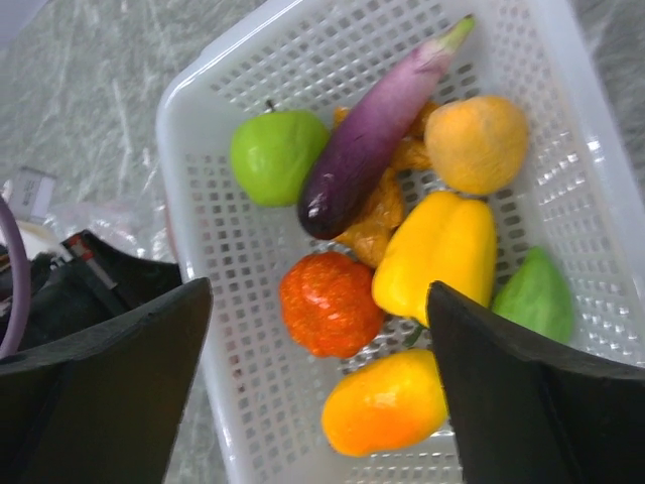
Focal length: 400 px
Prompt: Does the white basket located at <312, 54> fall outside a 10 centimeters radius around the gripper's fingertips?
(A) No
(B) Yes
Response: B

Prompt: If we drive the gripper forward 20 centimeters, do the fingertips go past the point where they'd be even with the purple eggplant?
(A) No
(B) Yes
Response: B

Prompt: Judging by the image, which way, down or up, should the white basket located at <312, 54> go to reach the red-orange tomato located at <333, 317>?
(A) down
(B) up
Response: A

